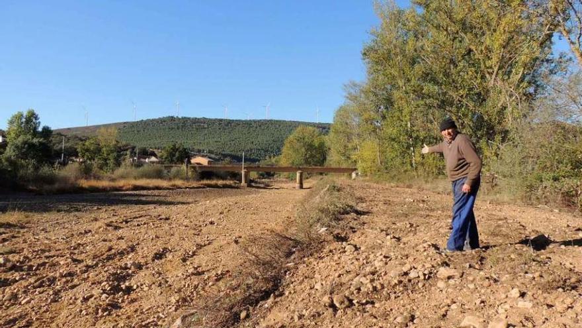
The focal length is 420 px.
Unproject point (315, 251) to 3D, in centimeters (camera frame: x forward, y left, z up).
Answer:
(571, -33, -118)

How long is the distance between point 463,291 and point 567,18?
11640 mm

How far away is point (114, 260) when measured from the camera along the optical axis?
6801 mm

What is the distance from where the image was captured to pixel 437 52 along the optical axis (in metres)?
20.3

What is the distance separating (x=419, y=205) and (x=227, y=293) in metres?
7.13

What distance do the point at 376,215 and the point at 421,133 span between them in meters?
15.5

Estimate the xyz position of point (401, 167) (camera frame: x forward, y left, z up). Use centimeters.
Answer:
(2531, -660, -24)

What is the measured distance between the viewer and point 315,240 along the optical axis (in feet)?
20.3

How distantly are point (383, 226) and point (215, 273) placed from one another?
302 cm

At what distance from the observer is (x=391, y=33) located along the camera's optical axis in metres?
25.0

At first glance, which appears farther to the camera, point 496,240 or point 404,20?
point 404,20

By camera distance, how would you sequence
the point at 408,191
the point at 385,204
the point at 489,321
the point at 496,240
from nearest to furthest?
the point at 489,321, the point at 496,240, the point at 385,204, the point at 408,191

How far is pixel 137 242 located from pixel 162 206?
31.1ft

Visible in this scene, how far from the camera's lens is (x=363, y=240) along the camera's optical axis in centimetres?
609

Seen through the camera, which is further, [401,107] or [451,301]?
[401,107]

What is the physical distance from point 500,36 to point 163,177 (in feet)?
107

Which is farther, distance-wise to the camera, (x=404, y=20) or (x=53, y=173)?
(x=53, y=173)

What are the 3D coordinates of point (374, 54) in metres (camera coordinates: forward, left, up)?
(24.94, -4.90, 6.44)

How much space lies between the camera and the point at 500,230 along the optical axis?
6.19 m

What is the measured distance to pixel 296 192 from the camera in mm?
31281

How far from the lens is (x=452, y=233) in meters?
4.92

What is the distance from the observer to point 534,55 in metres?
14.6

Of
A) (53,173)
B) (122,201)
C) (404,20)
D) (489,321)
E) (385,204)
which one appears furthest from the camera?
(53,173)
